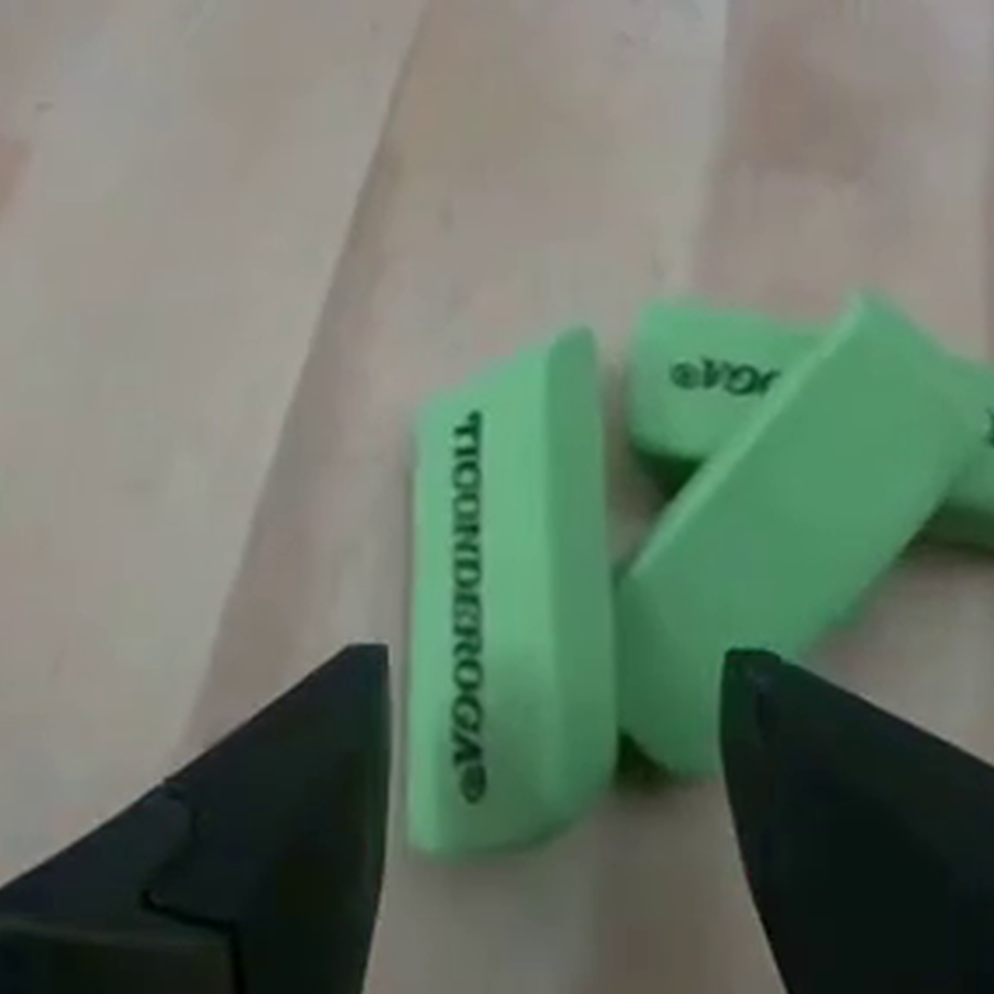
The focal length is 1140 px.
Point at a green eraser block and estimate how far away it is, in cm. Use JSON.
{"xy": [509, 673], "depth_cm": 11.2}
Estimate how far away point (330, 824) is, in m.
0.078
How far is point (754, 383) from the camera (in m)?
0.137
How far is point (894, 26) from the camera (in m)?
0.180
